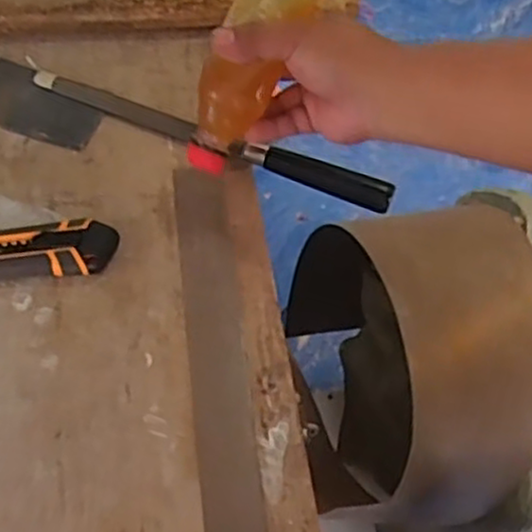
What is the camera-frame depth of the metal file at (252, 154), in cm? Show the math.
Opposite edges: (32, 79), (391, 200)
Real size parallel to the image plane ≈ 32.1 cm
Apparent size = √((391 − 32)² + (200 − 79)²) = 379 px
Focal length ≈ 730 px
Depth = focal length × real size ÷ apparent size = 730 × 32.1 ÷ 379 = 61.8 cm
